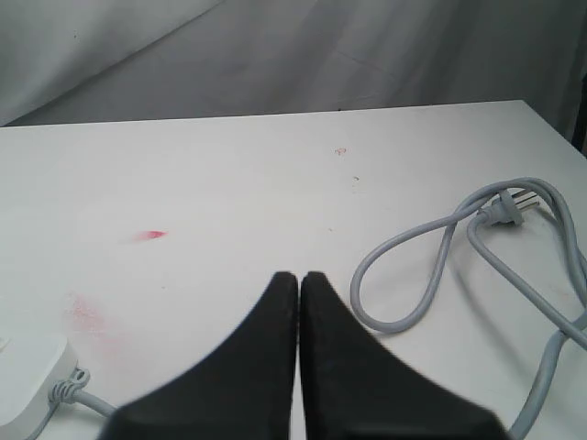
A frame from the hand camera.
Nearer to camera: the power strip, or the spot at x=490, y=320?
power strip
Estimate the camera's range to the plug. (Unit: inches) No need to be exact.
16
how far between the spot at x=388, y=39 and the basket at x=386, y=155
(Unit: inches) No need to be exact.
no basket in view
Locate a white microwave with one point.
not visible
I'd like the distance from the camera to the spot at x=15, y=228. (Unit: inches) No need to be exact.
19
